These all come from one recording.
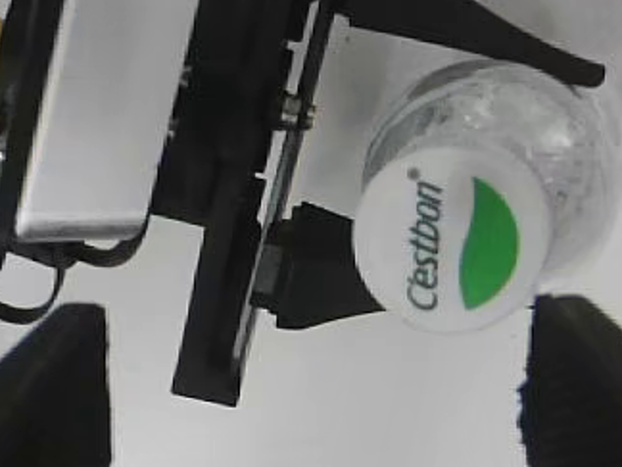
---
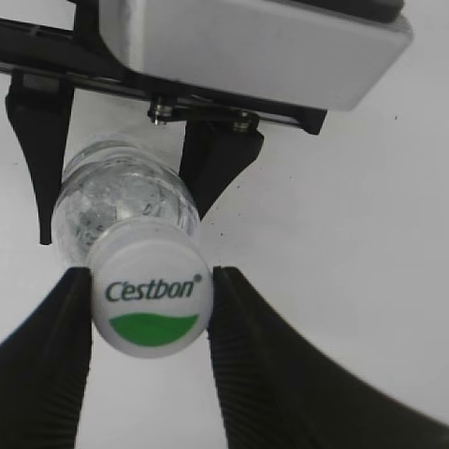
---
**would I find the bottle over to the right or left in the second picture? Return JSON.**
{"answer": "left"}

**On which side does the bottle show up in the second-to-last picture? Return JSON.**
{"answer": "right"}

